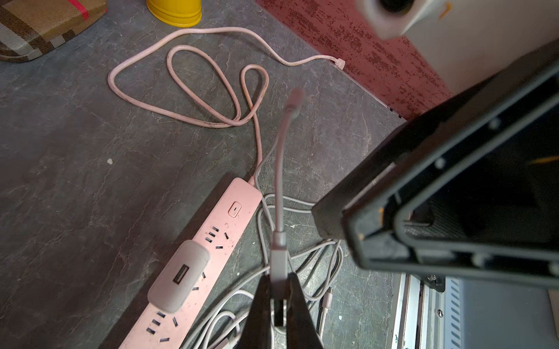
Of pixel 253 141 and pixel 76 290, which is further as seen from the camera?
pixel 253 141

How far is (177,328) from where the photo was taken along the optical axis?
182 millimetres

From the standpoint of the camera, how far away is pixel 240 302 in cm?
23.0

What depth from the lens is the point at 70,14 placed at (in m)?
0.261

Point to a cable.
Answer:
(281, 169)

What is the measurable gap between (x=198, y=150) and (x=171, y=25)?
0.240 meters

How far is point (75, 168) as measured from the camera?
224mm

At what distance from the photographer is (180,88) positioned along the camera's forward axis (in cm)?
30.9

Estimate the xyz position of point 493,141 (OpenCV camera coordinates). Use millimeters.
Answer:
(55, -8, 49)

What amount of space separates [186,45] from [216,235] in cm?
30.6

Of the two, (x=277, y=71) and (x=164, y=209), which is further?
(x=277, y=71)

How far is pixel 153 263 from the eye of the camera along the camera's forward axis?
216mm

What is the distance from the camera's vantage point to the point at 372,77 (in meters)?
0.534

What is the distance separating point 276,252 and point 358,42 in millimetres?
567

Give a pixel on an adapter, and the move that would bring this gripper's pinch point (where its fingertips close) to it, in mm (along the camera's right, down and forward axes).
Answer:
(179, 275), offset (-74, 22, 54)

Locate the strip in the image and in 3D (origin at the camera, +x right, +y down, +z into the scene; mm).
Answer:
[230,223], at (-55, 56, 232)

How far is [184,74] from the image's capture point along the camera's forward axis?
321 millimetres

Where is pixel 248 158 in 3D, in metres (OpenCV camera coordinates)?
(-0.045, -0.021, 0.305)

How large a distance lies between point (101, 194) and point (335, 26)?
1.879ft
